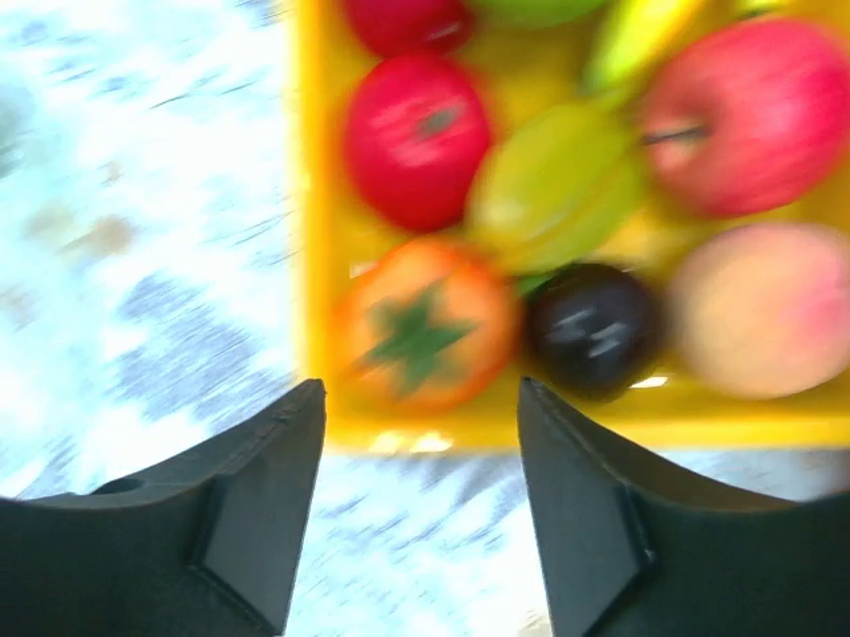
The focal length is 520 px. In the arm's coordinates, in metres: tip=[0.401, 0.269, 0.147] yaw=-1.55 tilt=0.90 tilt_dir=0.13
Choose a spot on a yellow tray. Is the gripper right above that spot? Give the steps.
Yellow tray: pixel (529, 67)
Where the gripper would land: (444, 374)
Gap right in the picture ~ 0.037 m
Gap up in the picture ~ 0.154 m
Picture right, in the arm's axes = (cos(yaw), sin(yaw)) = (cos(-1.55), sin(-1.55)) = (0.021, -1.000)
Picture up, in the arm's axes = (-sin(yaw), cos(yaw)) = (1.000, 0.021)
Move = gap right * picture right + gap up * picture up = 0.037 * (0.021, -1.000) + 0.154 * (1.000, 0.021) = (0.155, -0.034) m
New position = tip + move = (0.401, 0.269) + (0.155, -0.034) = (0.556, 0.235) m
Length of the move = sqrt(0.155**2 + (-0.034)**2) = 0.159 m
Lined up (within 0.02 m)? 0.159 >= 0.02, so no
